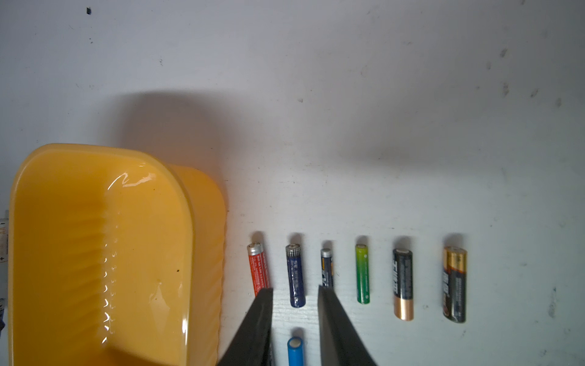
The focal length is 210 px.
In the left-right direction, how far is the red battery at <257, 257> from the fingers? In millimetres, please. 31 millimetres left.
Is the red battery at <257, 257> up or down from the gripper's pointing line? It's down in the gripper's frame.
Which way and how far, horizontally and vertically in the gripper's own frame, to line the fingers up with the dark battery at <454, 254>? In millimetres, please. It's 117 millimetres right and 23 millimetres down.
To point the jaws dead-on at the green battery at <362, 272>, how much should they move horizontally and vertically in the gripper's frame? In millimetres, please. You'd move 56 millimetres right and 45 millimetres down.
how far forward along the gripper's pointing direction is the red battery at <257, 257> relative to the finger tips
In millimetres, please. Close to 69 millimetres.
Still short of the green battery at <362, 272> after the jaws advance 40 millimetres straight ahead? Yes.
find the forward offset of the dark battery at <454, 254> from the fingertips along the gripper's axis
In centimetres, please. 4.9 centimetres in the pointing direction.
